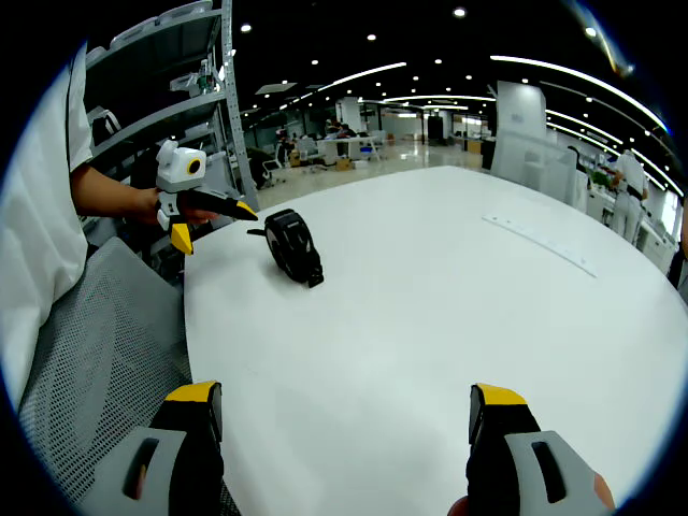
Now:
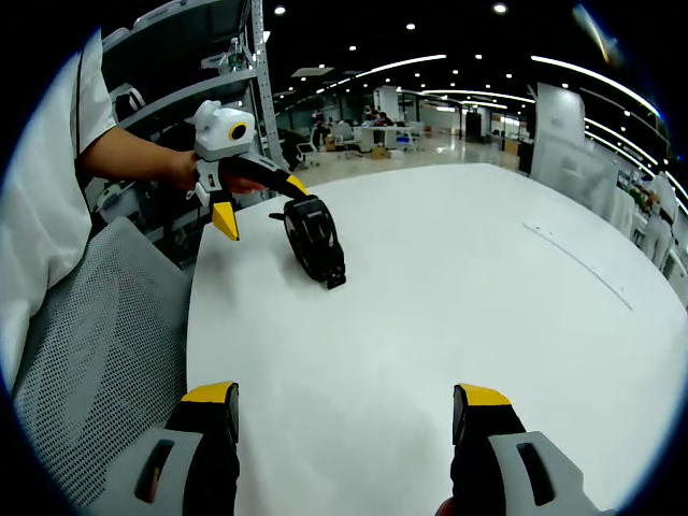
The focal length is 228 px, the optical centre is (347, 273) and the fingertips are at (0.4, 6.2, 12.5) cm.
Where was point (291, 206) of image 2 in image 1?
[272, 220]
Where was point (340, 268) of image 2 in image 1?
[318, 269]
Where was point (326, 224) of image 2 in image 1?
[303, 232]
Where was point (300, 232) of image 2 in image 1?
[281, 242]
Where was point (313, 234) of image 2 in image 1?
[293, 242]
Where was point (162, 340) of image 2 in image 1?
[161, 352]
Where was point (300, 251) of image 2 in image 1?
[282, 258]
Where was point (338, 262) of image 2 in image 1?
[315, 264]
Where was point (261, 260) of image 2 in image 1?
[246, 271]
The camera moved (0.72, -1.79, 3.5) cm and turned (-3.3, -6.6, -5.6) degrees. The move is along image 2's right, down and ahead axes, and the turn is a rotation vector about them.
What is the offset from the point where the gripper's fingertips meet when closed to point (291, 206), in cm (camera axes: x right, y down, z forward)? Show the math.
Match in image 1: (272, 220)
Lens distortion: too large to triangulate
Depth by eye ≈ 26.2 cm
Right of the camera ≈ -6.7 cm
Down from the camera ≈ -8.0 cm
Offset = (right, down, depth) - fingertips = (-6.7, -8.0, 26.2) - (0.4, 6.2, 12.5) = (-7.1, -14.2, 13.7) cm
Between the fingers? no
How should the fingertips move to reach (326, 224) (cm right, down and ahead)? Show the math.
Match in image 1: (303, 232)
Lens distortion: small
Without the rotation = (303, 232) rotated by (3.3, 6.6, 5.6) degrees = (334, 216)
Disparity in x = 334 - 326 = 8 px, too small to triangulate
Depth by eye ≈ 25.3 cm
Right of the camera = (x - centre x) × depth / focal length = (326 - 347) × 25.3 / 228 = -2.3 cm
Down from the camera = (y - centre y) × depth / focal length = (224 - 273) × 25.3 / 228 = -5.4 cm
Offset = (right, down, depth) - fingertips = (-2.3, -5.4, 25.3) - (0.4, 6.2, 12.5) = (-2.7, -11.6, 12.8) cm
Between the fingers? no
